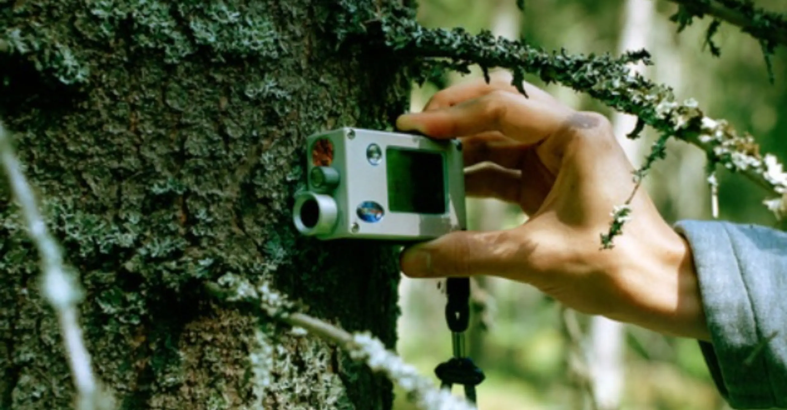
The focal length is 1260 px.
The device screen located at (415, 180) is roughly 3.3 centimetres across.
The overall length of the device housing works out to 8.5 centimetres.
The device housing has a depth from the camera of 64.0 centimetres.
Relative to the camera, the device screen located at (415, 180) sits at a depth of 66.5 centimetres.
